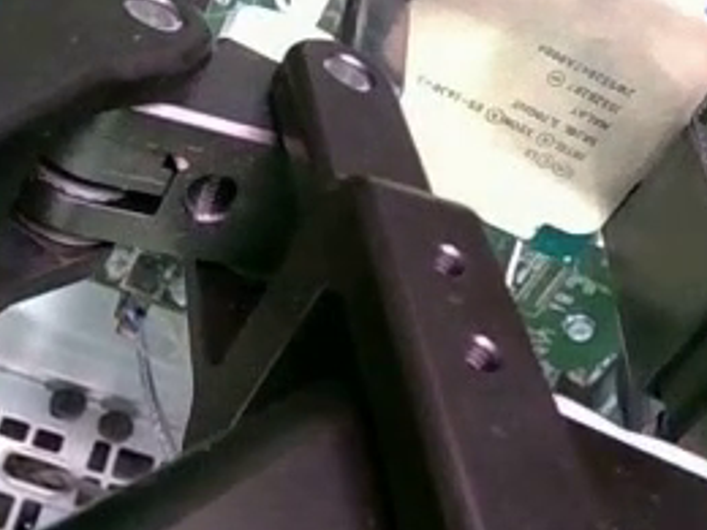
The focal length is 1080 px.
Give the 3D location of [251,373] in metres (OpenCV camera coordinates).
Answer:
(-0.009, 0.010, 0.099)

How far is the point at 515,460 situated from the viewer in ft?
0.234

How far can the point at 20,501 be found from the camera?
300mm

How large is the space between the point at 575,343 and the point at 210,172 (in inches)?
7.60

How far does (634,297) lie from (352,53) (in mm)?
55

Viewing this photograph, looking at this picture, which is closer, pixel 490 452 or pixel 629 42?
pixel 490 452

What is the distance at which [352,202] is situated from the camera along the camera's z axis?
89mm

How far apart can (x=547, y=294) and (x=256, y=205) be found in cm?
17.4

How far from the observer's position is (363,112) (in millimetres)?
106

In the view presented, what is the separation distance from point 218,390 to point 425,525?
41 mm

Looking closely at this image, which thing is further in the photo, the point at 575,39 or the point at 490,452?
the point at 575,39

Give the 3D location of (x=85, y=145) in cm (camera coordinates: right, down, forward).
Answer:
(-2.5, -1.1, 10.2)

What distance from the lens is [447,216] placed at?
9.2 cm

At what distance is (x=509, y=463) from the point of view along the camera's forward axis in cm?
7.1

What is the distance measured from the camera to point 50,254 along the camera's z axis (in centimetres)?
10.5

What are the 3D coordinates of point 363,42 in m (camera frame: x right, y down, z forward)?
(0.001, -0.026, 0.123)

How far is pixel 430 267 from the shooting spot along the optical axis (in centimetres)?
8.4

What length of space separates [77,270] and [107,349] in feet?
0.694

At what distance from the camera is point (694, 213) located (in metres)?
0.138
